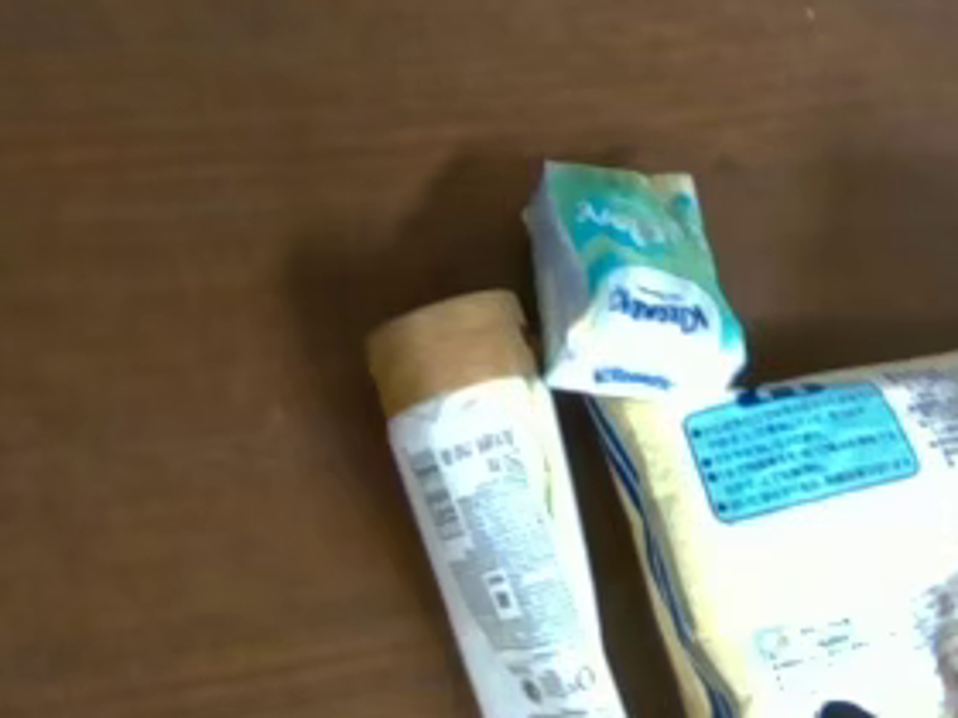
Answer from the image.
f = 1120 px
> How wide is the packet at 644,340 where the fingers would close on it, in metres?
0.053 metres.
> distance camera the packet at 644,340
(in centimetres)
31.6 centimetres.
